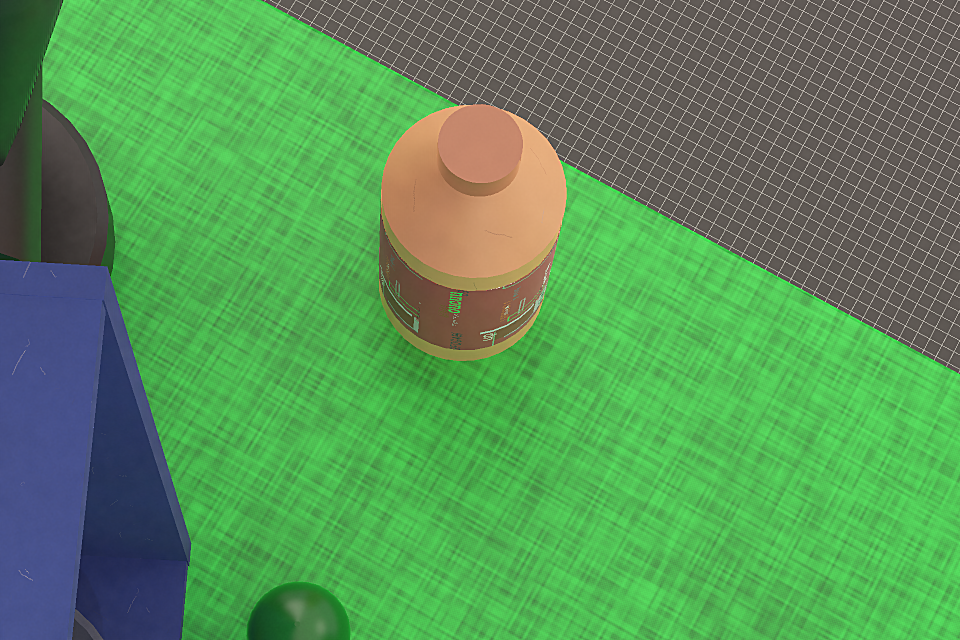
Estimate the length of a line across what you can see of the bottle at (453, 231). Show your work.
Physical size ~ 6.7 cm
Edges: (380, 228), (558, 236)
Size in pixels = sqrt((558 - 380)**2 + (236 - 228)**2) = 178 px
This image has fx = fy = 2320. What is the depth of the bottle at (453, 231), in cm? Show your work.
Distance = focal length * physical size / size in pixels = 2320 * 6.7 / 178 = 87.3 cm
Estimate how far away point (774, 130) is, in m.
1.65
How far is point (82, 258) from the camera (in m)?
0.91
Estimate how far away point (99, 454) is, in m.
0.75
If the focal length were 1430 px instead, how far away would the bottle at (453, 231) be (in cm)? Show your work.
Distance = focal length * physical size / size in pixels = 1430 * 6.7 / 178 = 53.8 cm
